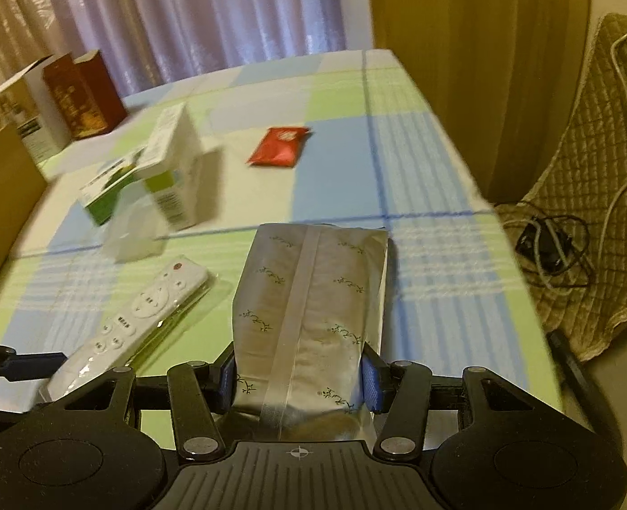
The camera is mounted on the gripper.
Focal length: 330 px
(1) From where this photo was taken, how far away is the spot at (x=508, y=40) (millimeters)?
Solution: 487
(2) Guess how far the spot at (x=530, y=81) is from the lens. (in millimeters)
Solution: 546
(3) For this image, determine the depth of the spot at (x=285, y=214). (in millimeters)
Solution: 271
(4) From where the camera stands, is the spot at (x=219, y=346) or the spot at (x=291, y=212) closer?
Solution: spot at (x=219, y=346)
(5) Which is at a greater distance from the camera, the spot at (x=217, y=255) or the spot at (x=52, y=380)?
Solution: spot at (x=217, y=255)
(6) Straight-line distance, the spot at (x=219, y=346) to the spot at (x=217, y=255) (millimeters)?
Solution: 79
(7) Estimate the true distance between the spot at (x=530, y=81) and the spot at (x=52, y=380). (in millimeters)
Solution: 888
